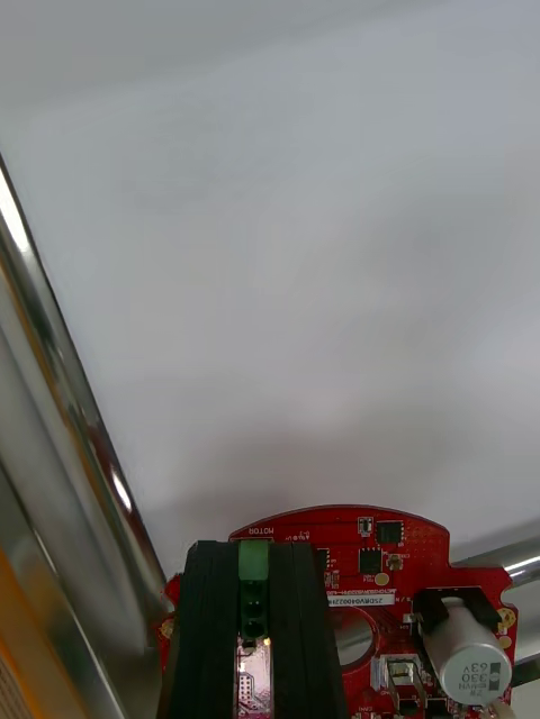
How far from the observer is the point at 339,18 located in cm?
11.7

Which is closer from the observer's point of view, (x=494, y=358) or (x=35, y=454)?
(x=35, y=454)

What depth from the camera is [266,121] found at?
4.78 inches

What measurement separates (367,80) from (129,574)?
16.8 centimetres

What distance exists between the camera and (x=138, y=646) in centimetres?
14.3

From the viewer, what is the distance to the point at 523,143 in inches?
5.14

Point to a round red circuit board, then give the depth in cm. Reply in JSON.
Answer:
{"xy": [376, 562], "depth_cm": 11.9}

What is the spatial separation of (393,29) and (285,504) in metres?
0.148

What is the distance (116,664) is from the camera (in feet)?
0.449

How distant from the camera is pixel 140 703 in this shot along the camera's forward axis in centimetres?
14.0

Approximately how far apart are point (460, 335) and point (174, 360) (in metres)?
0.092

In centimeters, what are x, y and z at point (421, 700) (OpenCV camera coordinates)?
(4.3, 9.4, 11.7)

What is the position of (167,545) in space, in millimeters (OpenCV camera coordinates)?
(-32, 68, 151)

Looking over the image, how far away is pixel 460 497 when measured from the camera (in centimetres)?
16.1

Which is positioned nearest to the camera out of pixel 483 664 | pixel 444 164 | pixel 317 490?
pixel 483 664

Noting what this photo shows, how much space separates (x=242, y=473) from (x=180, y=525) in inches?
1.11

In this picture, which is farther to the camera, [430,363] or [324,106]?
[430,363]

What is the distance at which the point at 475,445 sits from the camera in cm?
15.6
